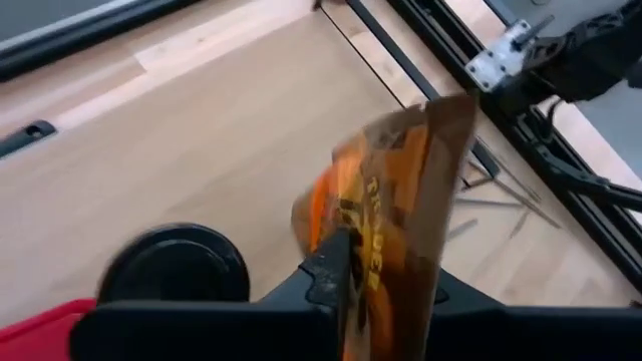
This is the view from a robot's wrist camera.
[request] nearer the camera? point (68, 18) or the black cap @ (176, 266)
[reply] black cap @ (176, 266)
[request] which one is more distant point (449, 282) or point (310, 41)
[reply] point (310, 41)
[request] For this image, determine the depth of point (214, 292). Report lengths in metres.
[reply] 0.192
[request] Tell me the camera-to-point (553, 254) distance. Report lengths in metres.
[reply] 0.468
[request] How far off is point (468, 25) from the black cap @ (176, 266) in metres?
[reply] 0.574
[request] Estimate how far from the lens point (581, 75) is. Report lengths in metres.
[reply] 0.375
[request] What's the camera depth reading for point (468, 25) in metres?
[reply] 0.539
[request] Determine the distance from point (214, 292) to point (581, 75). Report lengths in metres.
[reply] 0.451
